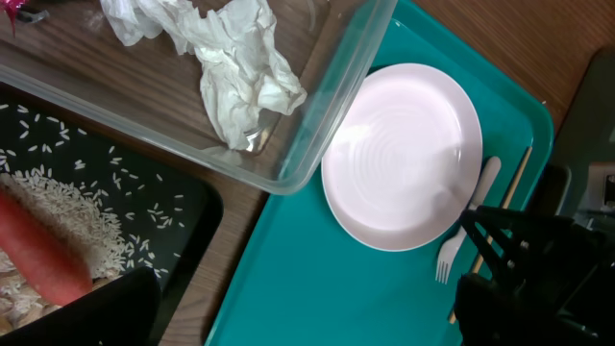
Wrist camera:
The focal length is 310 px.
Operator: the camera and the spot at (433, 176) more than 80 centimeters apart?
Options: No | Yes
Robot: No
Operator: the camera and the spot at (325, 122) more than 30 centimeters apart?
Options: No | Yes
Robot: No
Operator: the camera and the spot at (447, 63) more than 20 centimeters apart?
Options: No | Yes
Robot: Yes
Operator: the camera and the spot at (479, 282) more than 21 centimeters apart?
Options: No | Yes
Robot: No
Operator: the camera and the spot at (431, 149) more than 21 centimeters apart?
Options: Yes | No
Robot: Yes
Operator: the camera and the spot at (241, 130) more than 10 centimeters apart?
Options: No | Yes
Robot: Yes
